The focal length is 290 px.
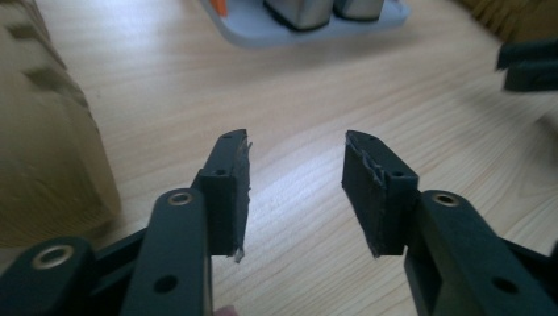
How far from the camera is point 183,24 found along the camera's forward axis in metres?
0.245

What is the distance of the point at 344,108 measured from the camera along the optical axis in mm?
238

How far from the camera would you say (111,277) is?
0.204 ft

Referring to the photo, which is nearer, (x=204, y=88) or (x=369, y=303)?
(x=369, y=303)

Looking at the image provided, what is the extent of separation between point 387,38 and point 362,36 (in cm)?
3.3

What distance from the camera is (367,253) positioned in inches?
6.87

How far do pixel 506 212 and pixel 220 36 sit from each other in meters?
0.274

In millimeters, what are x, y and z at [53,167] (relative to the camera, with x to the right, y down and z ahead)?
(-70, 3, 88)

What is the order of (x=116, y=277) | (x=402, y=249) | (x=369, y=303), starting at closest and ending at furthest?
(x=116, y=277)
(x=402, y=249)
(x=369, y=303)

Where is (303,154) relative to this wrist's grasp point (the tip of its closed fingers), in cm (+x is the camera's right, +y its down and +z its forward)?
(0.7, -0.4, 9.1)

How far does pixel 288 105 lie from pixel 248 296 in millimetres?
138

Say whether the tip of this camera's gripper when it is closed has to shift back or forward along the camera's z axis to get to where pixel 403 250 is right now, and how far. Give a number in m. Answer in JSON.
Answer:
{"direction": "back", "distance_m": 0.028}

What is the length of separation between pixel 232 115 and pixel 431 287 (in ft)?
0.545

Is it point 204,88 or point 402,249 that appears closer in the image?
point 402,249

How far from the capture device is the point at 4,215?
8.9 cm

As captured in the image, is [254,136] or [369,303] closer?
[369,303]

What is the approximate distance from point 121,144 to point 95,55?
80 millimetres

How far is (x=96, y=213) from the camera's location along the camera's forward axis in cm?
10.8

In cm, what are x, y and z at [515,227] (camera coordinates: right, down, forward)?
(18.0, 5.3, 21.5)

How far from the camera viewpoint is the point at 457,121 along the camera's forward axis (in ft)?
0.878

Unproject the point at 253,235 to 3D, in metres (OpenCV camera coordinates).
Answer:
(-0.015, 0.044, 0.163)

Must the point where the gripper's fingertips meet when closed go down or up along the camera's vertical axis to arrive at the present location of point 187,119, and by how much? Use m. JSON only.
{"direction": "up", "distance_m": 0.028}

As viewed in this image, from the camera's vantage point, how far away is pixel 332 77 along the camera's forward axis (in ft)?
0.843

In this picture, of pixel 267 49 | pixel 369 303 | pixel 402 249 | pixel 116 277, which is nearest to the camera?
pixel 116 277

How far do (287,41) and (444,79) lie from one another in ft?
0.568

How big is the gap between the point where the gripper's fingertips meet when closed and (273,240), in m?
0.071

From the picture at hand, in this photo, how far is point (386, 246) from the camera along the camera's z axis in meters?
0.083
